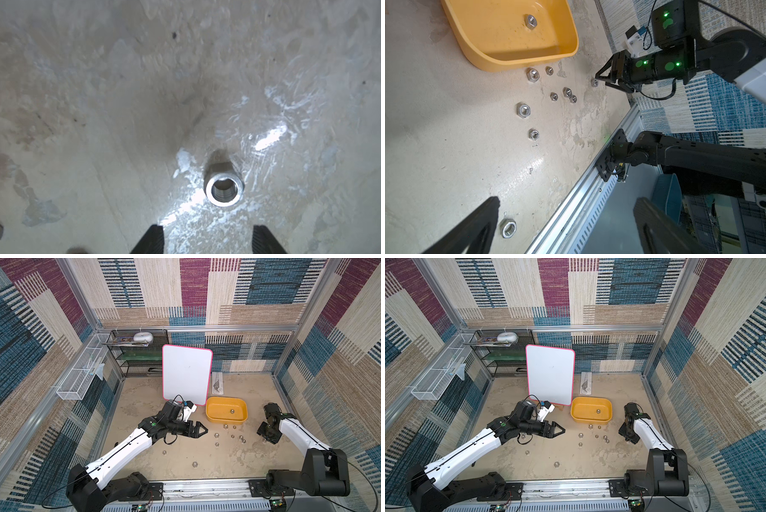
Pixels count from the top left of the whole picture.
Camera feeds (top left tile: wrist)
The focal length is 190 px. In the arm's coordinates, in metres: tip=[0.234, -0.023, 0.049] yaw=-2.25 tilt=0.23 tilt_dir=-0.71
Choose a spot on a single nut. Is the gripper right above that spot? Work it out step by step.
Single nut: pixel (222, 189)
Spot straight below the gripper: (208, 203)
Gap right in the picture ≈ 0.010 m
Gap up in the picture ≈ 0.004 m
Picture right, in the arm's axes = (cos(yaw), sin(yaw)) = (cos(-2.25), sin(-2.25)) = (-0.628, -0.778)
Picture up, in the arm's axes = (-sin(yaw), cos(yaw)) = (0.778, -0.628)
Move = gap right × picture right + gap up × picture up = 0.010 × (-0.628, -0.778) + 0.004 × (0.778, -0.628) = (-0.003, -0.010) m
New position = tip + move = (0.234, -0.023) + (-0.003, -0.010) = (0.231, -0.033) m
Length of the move = √((-0.003)² + (-0.010)²) = 0.010 m
Lined up (within 0.02 m)? 0.010 < 0.02, so yes
